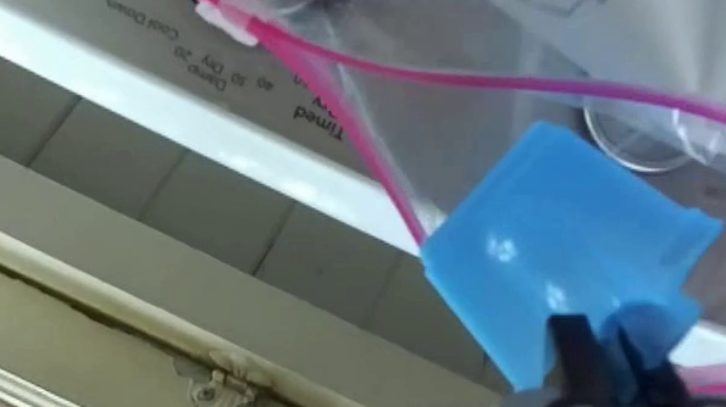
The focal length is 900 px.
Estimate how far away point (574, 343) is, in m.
0.155
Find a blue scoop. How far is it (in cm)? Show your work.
Position in the image: (553, 222)
Opposite edges: (492, 359), (648, 185)
Apparent span = √((648 - 492)² + (359 - 185)²) = 234 px
True span ≈ 4.6 cm
Distance from the camera = focal length × true span / apparent span = 900 × 4.6 / 234 = 17.7 cm
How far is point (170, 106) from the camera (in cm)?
35.4
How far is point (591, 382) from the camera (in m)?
0.140
